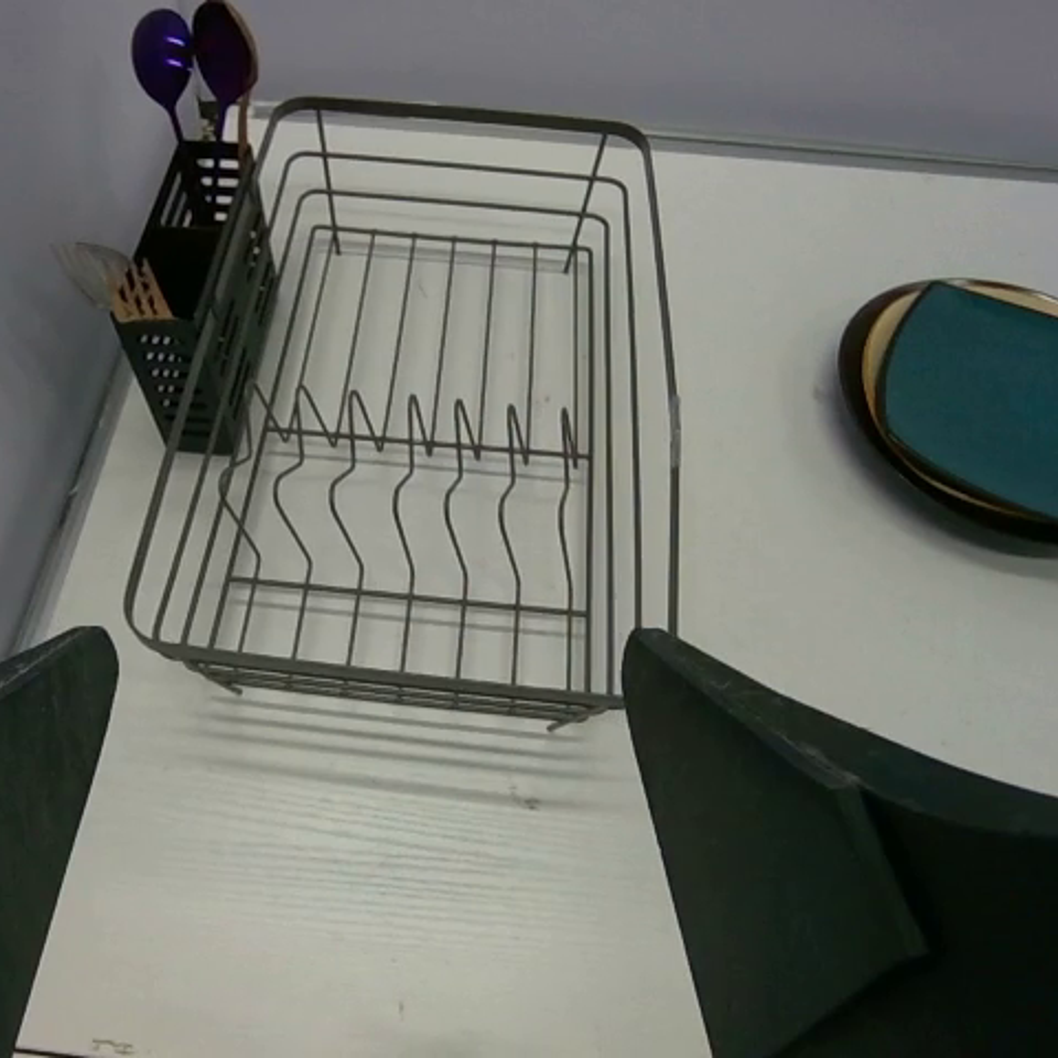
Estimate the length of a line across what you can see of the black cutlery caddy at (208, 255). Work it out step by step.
Physical size ~ 18.3 cm
Edge pixels: (161, 431), (237, 148)
Apparent size = sqrt((237 - 161)**2 + (431 - 148)**2) = 293 px
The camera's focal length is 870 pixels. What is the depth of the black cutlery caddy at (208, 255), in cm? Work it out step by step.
Depth = focal length * physical size / apparent size = 870 * 18.3 / 293 = 54.3 cm
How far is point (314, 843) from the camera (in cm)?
44.4
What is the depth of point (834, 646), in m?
0.495
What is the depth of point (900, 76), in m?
0.687
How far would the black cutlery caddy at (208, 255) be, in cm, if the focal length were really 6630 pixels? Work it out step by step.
Depth = focal length * physical size / apparent size = 6630 * 18.3 / 293 = 414.1 cm
